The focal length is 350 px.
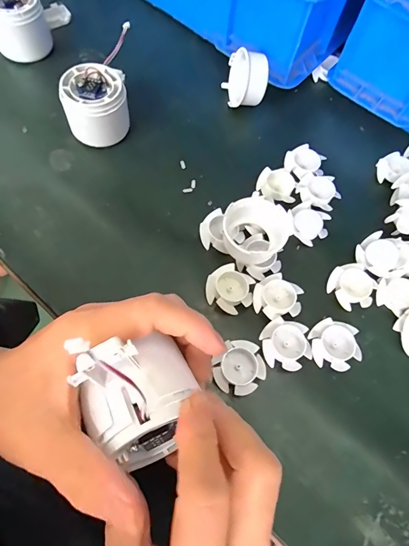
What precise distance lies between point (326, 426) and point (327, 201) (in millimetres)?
203

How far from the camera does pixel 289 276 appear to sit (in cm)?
30.9

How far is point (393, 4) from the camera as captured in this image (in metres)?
0.31

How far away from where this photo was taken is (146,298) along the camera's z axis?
0.16m

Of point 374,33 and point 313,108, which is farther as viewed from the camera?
point 313,108

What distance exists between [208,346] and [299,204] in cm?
21.6

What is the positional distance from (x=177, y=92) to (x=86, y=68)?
109 millimetres

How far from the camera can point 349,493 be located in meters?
0.25

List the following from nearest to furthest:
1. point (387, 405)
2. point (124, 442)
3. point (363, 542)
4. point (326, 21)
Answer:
1. point (124, 442)
2. point (363, 542)
3. point (387, 405)
4. point (326, 21)

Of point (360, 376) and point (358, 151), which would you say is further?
point (358, 151)

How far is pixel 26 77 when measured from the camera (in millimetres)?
384

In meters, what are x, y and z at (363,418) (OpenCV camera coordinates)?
(0.123, 0.113, 0.269)

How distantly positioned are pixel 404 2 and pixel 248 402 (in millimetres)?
367

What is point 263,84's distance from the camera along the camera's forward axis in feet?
1.17

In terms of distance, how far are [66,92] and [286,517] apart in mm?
382

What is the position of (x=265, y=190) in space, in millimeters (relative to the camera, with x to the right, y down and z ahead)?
(60, -81, 340)

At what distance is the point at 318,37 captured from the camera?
39.5 cm

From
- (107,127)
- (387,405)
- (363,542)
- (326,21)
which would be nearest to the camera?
(363,542)

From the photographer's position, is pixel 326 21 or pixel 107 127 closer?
pixel 107 127

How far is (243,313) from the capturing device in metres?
0.29

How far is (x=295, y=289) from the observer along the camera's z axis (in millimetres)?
296

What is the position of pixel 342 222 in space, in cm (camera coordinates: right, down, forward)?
(13.4, -4.9, 33.6)

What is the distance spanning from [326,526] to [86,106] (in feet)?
1.25
